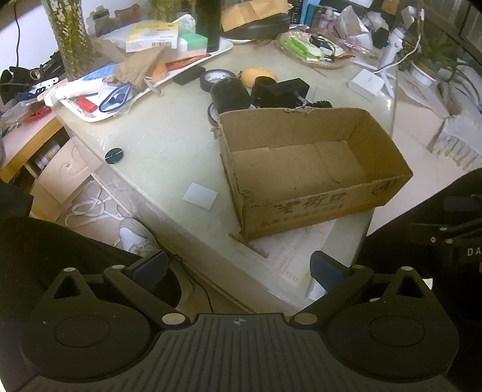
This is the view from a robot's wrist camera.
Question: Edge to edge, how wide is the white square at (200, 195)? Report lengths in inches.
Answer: Close to 1.1 in.

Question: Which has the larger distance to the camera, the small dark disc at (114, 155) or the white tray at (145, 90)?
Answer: The white tray is further away.

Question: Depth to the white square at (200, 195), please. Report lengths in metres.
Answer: The camera is 0.284 m from the white square at (200, 195).

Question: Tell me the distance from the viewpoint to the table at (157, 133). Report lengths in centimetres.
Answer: 33.7 cm.

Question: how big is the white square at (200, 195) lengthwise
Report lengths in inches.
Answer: Probably 1.5 in.

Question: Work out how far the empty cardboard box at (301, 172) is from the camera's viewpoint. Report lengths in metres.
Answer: 0.309 m, roughly.

